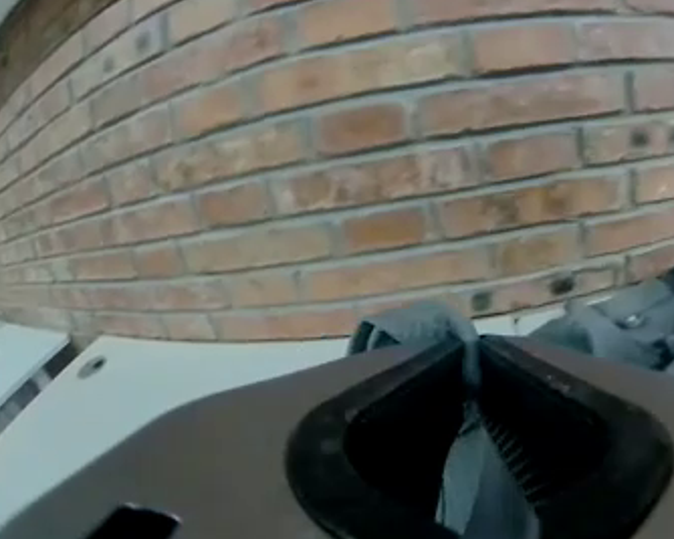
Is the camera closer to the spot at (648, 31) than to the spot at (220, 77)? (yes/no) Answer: yes
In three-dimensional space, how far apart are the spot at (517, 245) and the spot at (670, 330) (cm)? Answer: 21.6
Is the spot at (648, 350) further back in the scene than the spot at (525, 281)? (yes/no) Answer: no
